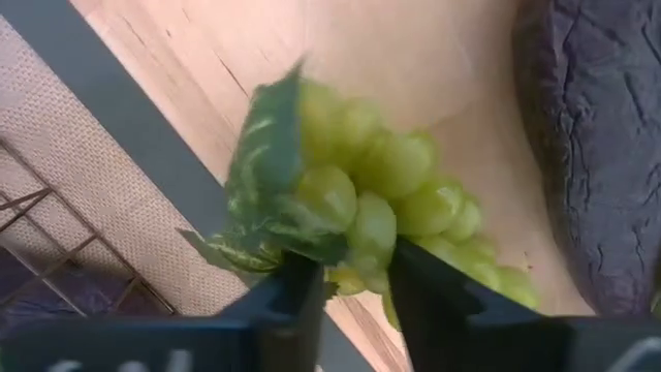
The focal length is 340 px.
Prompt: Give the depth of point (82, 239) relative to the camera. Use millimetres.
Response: Roughly 167 millimetres

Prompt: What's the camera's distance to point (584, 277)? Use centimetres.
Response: Roughly 14.1 centimetres

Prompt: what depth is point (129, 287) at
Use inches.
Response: Roughly 6.6 inches

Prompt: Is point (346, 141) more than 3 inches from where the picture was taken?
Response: Yes

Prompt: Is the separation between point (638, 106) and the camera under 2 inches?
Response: No

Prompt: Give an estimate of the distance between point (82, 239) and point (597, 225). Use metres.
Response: Roughly 0.226 metres

